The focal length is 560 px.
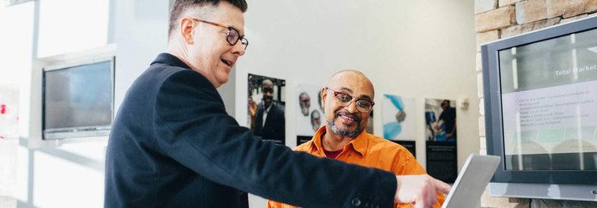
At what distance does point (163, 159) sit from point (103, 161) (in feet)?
10.6

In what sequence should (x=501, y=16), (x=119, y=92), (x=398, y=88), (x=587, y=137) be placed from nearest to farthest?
(x=587, y=137), (x=501, y=16), (x=119, y=92), (x=398, y=88)

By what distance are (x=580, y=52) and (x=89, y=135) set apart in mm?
3727

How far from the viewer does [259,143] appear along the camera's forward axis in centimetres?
120

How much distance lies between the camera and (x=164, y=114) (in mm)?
1237

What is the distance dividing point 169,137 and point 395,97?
4.70 m

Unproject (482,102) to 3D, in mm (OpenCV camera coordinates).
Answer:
(948, -10, 2908)

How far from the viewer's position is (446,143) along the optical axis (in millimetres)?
6270

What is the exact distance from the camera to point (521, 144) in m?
2.68

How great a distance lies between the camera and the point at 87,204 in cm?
444

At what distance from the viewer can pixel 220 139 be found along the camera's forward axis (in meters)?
1.18

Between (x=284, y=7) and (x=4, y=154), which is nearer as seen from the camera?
(x=284, y=7)

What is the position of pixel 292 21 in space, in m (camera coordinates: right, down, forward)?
(-0.05, -0.71, 4.86)

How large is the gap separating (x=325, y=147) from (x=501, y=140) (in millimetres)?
858

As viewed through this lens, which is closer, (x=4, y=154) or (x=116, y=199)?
(x=116, y=199)

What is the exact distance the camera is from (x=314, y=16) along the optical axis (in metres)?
5.06

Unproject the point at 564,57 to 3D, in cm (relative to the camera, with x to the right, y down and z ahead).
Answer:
(118, -21, 251)

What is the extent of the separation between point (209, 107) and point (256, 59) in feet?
10.9

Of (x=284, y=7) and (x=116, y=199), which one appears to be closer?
(x=116, y=199)

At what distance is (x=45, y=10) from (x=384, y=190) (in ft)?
15.5

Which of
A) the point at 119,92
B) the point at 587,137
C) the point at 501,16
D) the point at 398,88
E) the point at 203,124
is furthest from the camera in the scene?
the point at 398,88

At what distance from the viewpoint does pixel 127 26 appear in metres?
4.28

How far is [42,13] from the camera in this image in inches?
202
